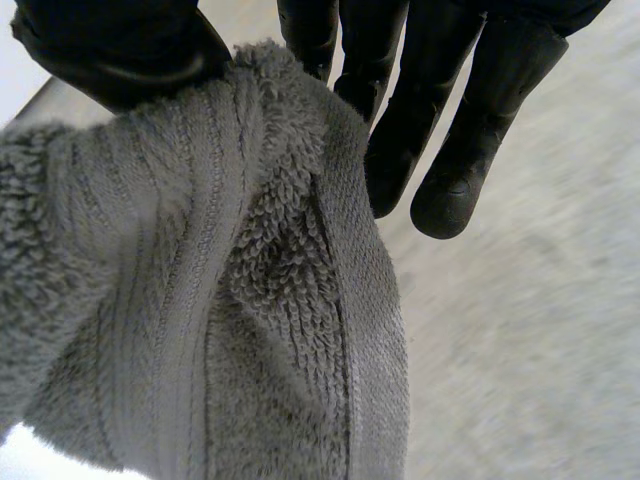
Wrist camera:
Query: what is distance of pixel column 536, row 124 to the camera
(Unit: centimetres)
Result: Roughly 54.5 centimetres
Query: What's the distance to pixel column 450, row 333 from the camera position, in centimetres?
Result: Roughly 55.0 centimetres
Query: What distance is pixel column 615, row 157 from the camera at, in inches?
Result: Roughly 20.1 inches
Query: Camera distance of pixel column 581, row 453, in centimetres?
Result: Roughly 48.8 centimetres
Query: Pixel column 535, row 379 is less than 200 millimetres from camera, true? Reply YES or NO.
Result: NO
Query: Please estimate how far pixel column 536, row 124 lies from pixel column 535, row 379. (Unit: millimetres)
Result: Roughly 346 millimetres
